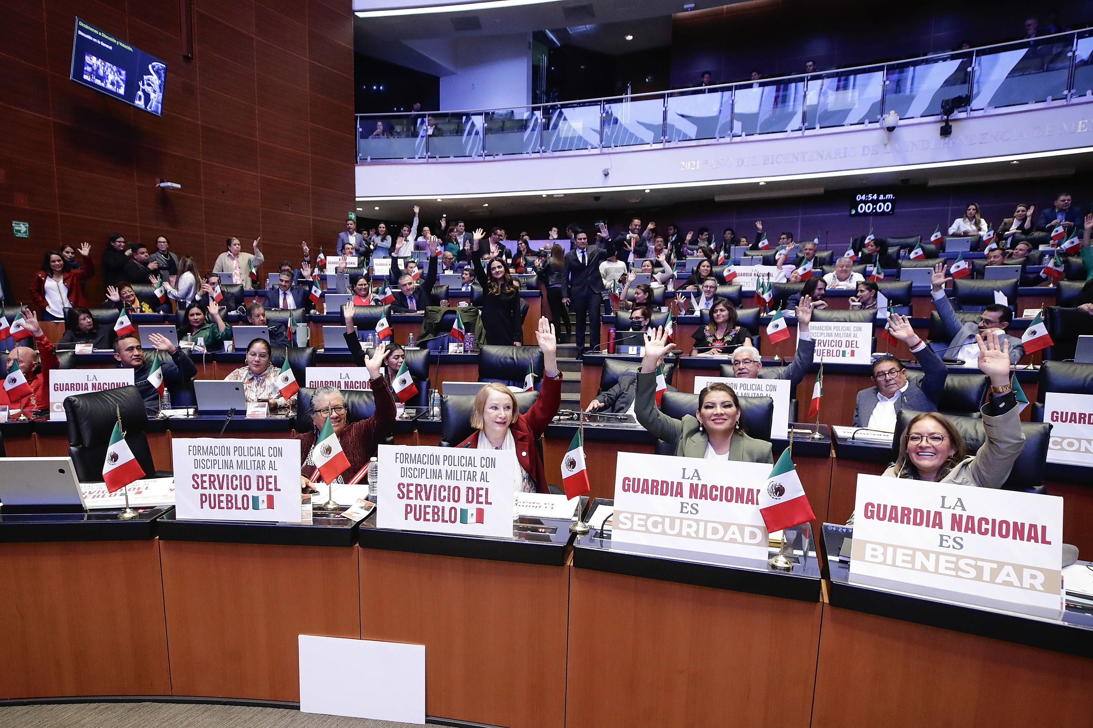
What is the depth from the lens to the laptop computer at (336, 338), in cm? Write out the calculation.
Edges: (335, 325), (335, 351)
Physical size parallel to the image plane ≈ 25.5 cm
Size in the image = 351 − 325 = 26 px
Focal length ≈ 570 px
Distance from the camera = focal length × physical size ÷ size in the image = 570 × 25.5 ÷ 26 = 559.0 cm
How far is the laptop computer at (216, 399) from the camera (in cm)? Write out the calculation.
Edges: (195, 397), (245, 397)
Physical size parallel to the image plane ≈ 33.8 cm
Size in the image = 245 − 195 = 50 px
Distance from the camera = focal length × physical size ÷ size in the image = 570 × 33.8 ÷ 50 = 385.3 cm
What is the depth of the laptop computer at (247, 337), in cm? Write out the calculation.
Edges: (233, 338), (269, 338)
Physical size parallel to the image plane ≈ 36.4 cm
Size in the image = 269 − 233 = 36 px
Distance from the camera = focal length × physical size ÷ size in the image = 570 × 36.4 ÷ 36 = 576.3 cm
